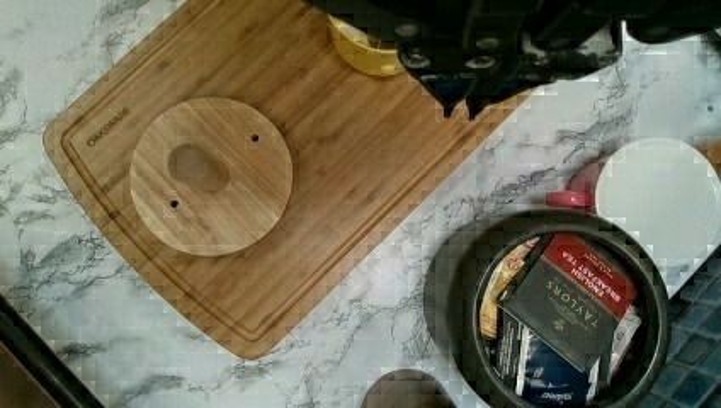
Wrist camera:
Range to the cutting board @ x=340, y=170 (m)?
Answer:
0.50 meters
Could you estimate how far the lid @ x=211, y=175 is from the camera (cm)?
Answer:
42 centimeters
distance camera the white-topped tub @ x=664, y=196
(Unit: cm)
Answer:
45 centimeters
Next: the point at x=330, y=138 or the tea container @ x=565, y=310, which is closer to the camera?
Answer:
the tea container @ x=565, y=310
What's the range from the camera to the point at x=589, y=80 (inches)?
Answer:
21 inches
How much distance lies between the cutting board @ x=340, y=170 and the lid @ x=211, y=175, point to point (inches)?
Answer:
5 inches
